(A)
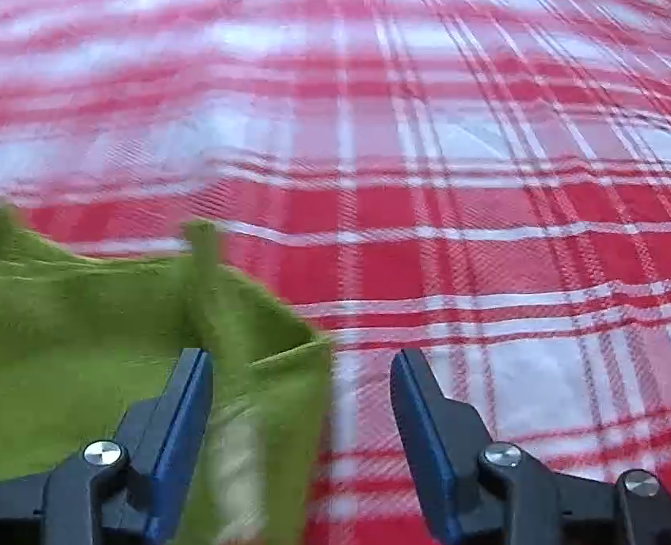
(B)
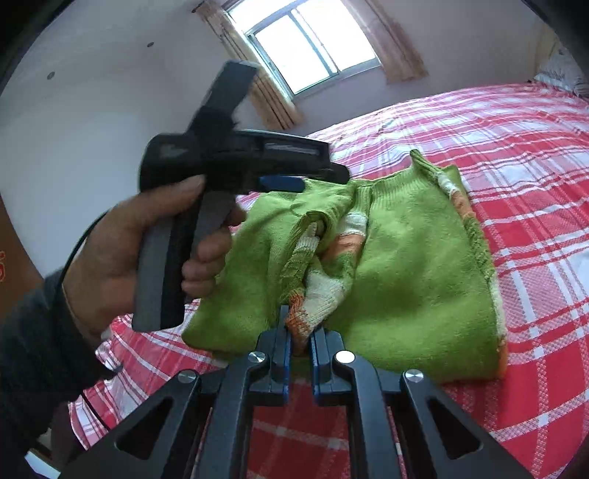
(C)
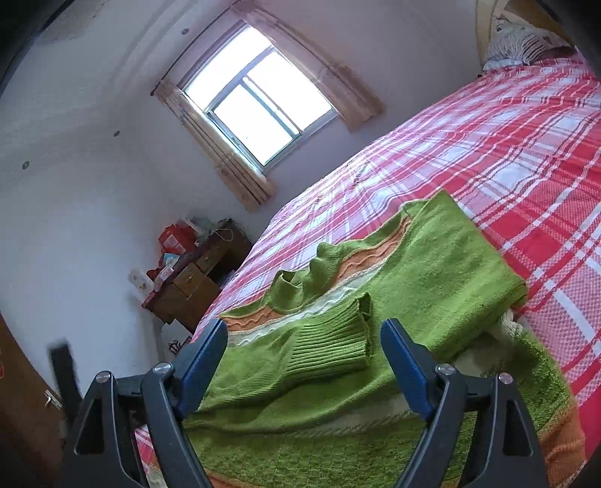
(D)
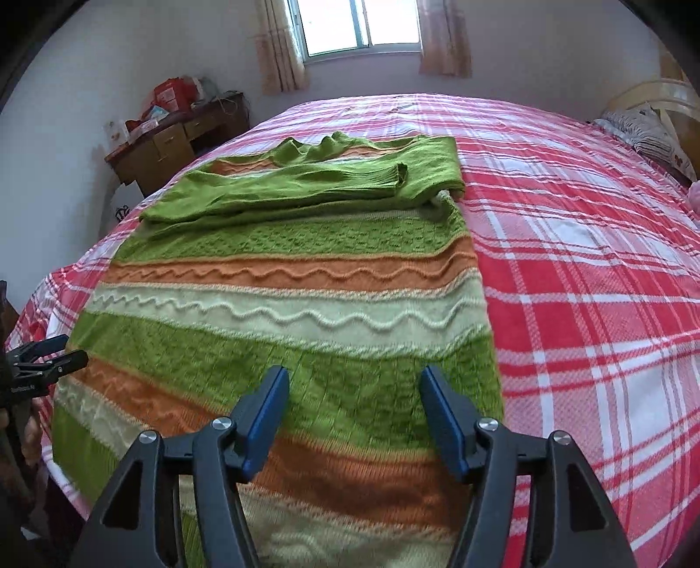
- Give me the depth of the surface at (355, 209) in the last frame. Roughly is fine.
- Approximately 222 millimeters
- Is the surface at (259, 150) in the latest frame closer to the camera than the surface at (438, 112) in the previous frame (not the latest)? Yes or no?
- Yes
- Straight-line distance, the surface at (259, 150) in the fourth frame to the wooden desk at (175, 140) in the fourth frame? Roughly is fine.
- Approximately 1410 millimeters
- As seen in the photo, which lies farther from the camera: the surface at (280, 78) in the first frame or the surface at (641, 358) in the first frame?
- The surface at (280, 78) in the first frame
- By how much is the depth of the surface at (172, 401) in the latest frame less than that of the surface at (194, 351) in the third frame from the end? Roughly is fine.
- 84 millimeters
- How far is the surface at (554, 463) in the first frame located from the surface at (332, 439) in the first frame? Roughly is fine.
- Approximately 85 millimeters
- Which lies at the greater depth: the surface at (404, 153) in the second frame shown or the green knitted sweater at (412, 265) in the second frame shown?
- The surface at (404, 153) in the second frame shown
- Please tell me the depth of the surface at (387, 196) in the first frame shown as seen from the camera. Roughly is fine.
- Approximately 253 millimeters
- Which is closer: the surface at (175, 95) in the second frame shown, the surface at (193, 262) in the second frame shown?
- The surface at (193, 262) in the second frame shown
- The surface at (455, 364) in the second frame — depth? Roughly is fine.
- Approximately 87 millimeters
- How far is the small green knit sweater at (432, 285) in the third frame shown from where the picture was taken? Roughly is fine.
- Approximately 147 millimeters
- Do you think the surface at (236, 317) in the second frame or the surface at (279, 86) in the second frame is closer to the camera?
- The surface at (236, 317) in the second frame
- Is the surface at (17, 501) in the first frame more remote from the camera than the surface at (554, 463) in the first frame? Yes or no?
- No
